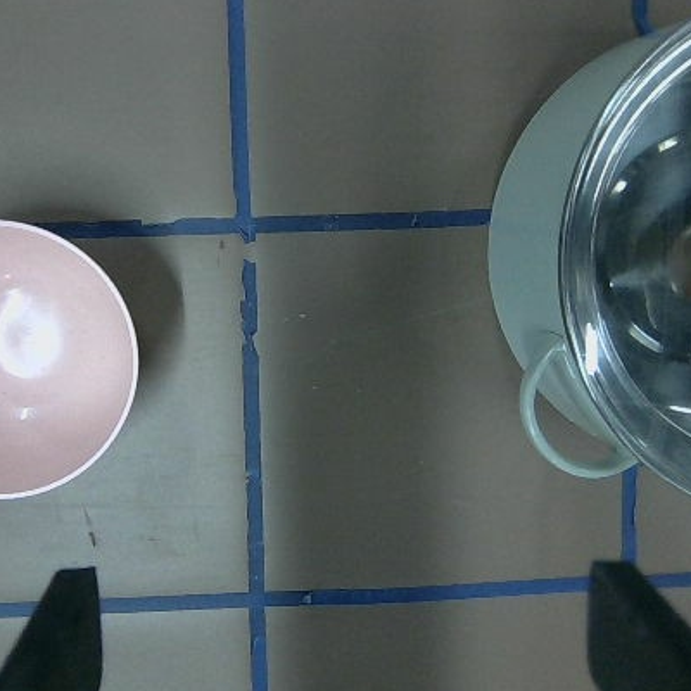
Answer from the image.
fingertip offset to the pot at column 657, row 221: right 8.1 inches; up 2.7 inches; forward 12.0 inches
